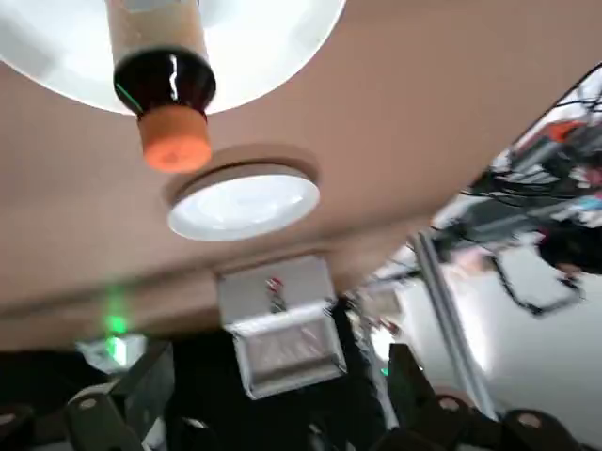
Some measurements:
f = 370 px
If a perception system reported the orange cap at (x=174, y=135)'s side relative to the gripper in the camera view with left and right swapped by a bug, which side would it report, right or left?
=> Right.
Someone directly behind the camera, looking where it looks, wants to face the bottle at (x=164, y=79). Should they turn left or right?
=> Left.
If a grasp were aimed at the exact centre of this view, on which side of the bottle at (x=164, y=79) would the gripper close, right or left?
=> Right.
